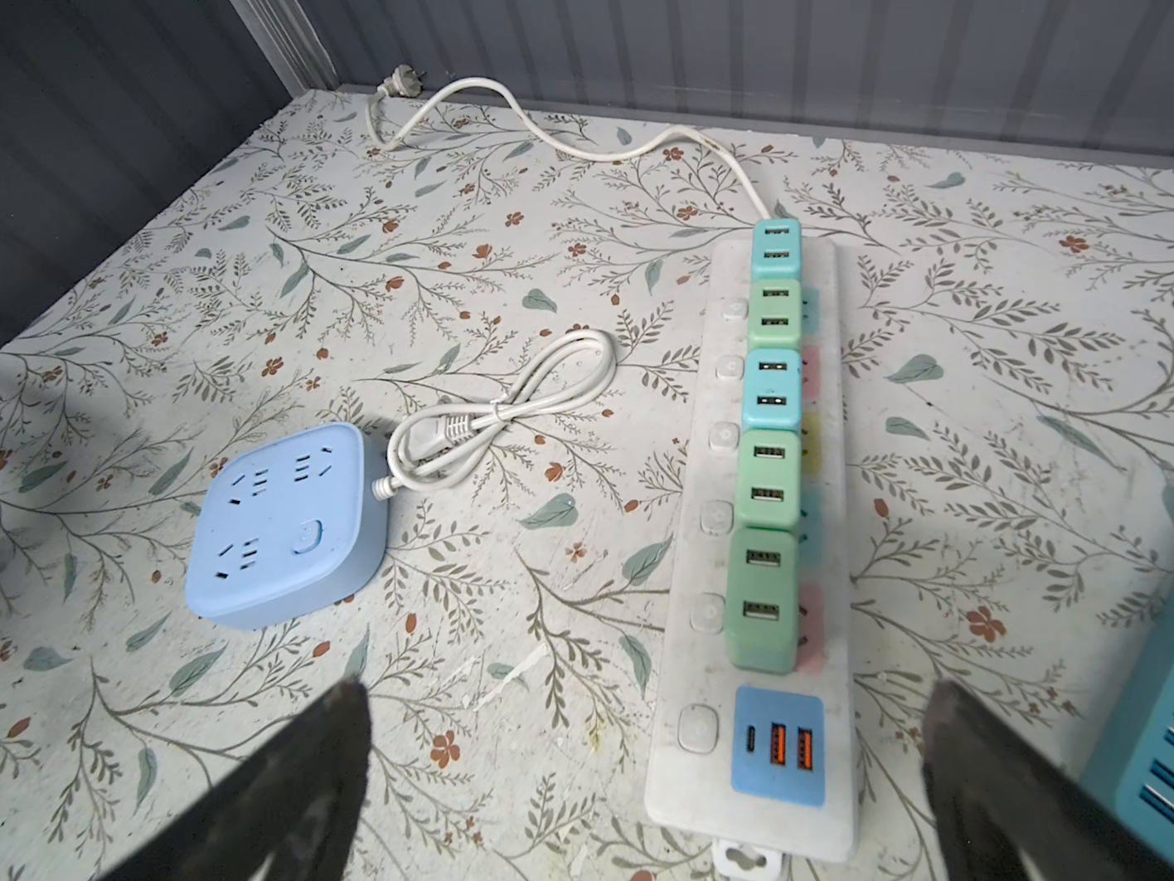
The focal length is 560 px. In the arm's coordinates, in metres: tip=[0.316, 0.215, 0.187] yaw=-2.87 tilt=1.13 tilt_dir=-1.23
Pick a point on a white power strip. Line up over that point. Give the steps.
White power strip: at (690, 796)
Spot straight below the gripper: (702, 789)
Gap right in the image ~ -0.005 m
Gap up in the image ~ -0.002 m
Image right, in the arm's axes = (cos(yaw), sin(yaw)) = (cos(-2.87), sin(-2.87)) = (-0.963, -0.268)
Image up, in the arm's axes = (-sin(yaw), cos(yaw)) = (0.268, -0.963)
Move = gap right * image right + gap up * image up = -0.005 * (-0.963, -0.268) + (-0.002) * (0.268, -0.963) = (0.004, 0.003) m
Goal = tip + move = (0.316, 0.215) + (0.004, 0.003) = (0.320, 0.218) m
Distance to move = sqrt(0.004**2 + 0.003**2) = 0.005 m
Lined up before moving (within 0.02 m)? 0.005 < 0.02, so yes
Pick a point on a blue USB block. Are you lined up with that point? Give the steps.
Blue USB block: at (773, 368)
Spot straight below the gripper: (702, 789)
Gap right in the image ~ 0.047 m
Gap up in the image ~ 0.145 m
Image right, in the arm's axes = (cos(yaw), sin(yaw)) = (cos(-2.87), sin(-2.87)) = (-0.963, -0.268)
Image up, in the arm's axes = (-sin(yaw), cos(yaw)) = (0.268, -0.963)
Move = gap right * image right + gap up * image up = 0.047 * (-0.963, -0.268) + 0.145 * (0.268, -0.963) = (-0.006, -0.152) m
Goal = tip + move = (0.316, 0.215) + (-0.006, -0.152) = (0.310, 0.063) m
Distance to move = sqrt((-0.006)**2 + (-0.152)**2) = 0.152 m
Lined up (within 0.02 m)? 0.152 >= 0.02, so no
